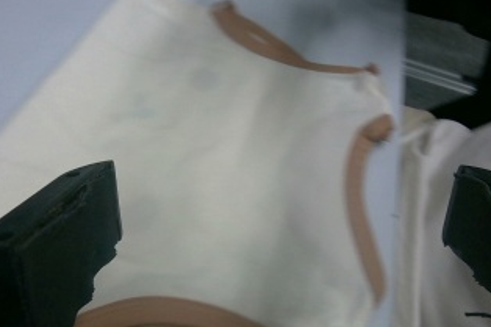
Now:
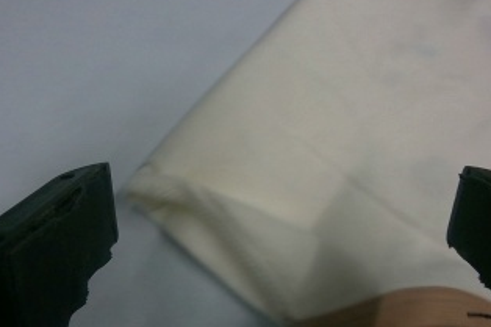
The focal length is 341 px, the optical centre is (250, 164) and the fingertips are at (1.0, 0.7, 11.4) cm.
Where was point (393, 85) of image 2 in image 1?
[110, 148]
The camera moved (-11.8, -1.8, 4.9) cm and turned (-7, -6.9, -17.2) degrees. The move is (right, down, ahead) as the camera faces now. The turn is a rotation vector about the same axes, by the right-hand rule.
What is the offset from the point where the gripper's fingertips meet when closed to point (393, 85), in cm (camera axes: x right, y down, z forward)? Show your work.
In image 1: (110, 148)
Lens distortion: small
Without the rotation = (110, 148) rotated by (7, 6.9, 17.2) degrees = (170, 74)
Parallax in x = 170 − 393 = -223 px
Pixels from centre = 170 − 250 = -80 px
Depth = (focal length × move right − pixels from centre × move ahead) ÷ parallax = (341 × (-11.8) − (-80) × 4.9) ÷ (-223) = (-4023.8 − (-392)) ÷ (-223) = -3631.8 ÷ (-223) = 16.3 cm
Right of the camera = (x − centre x) × depth ÷ focal length = (393 − 250) × 16.3 ÷ 341 = 6.8 cm
Down from the camera = (y − centre y) × depth ÷ focal length = (85 − 164) × 16.3 ÷ 341 = -3.8 cm
From the fingertips = (right, down, depth) − fingertips = (6.8, -3.8, 16.3) − (1.0, 0.7, 11.4) = (5.8, -4.5, 4.9) cm
Between the fingers? no
